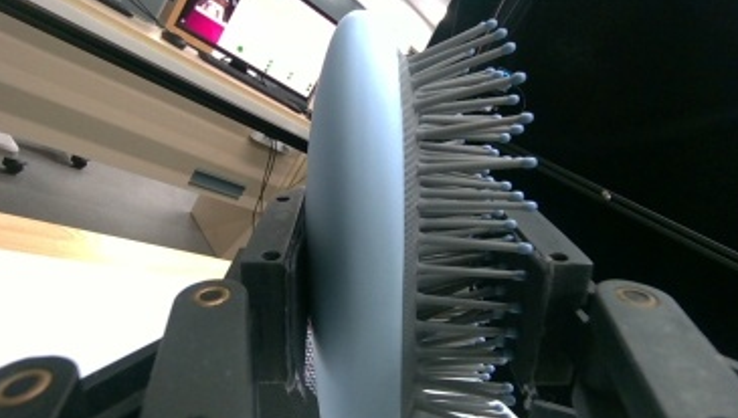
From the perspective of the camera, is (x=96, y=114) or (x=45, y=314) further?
(x=96, y=114)

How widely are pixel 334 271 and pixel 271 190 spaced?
1.692 m

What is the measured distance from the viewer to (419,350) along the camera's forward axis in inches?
3.51

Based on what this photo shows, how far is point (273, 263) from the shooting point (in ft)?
0.265

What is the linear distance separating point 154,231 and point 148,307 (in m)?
1.621

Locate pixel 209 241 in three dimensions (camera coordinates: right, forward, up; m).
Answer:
(-0.746, 2.016, -0.150)

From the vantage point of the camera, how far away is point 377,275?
0.079 metres

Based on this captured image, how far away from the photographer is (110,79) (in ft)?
4.001

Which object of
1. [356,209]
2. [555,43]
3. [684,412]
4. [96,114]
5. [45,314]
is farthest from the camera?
[555,43]

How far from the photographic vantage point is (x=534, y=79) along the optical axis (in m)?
1.506

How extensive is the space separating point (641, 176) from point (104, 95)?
1.545m

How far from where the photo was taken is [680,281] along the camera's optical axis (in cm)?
110.4

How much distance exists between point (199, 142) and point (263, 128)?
0.390 metres

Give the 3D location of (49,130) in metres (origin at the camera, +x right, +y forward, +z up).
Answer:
(-0.923, 1.211, 0.228)

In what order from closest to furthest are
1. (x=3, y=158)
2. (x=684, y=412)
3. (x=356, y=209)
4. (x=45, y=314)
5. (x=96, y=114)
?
1. (x=684, y=412)
2. (x=356, y=209)
3. (x=45, y=314)
4. (x=96, y=114)
5. (x=3, y=158)

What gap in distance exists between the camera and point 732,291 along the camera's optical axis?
3.406ft

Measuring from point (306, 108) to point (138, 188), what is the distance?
3.071 ft

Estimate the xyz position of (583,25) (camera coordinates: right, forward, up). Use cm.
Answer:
(67.0, 138.6, 57.8)

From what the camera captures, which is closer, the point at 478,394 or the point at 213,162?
the point at 478,394

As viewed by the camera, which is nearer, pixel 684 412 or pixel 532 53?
pixel 684 412

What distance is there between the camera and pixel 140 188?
2.116 metres

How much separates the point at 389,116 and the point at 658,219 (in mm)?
1300

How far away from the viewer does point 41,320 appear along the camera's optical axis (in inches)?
11.63
